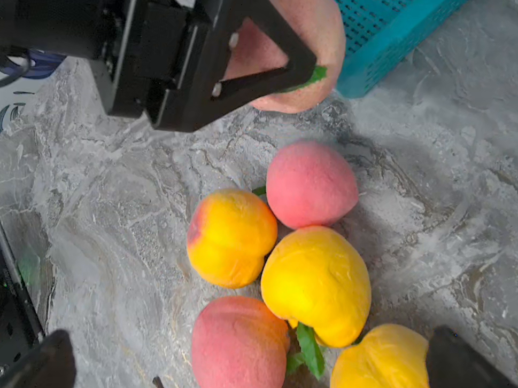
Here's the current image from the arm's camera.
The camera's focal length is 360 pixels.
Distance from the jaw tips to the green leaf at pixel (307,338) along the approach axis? About 0.107 m.
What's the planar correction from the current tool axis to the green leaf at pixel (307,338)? The gripper should go 0.036 m to the right and 0.137 m down.
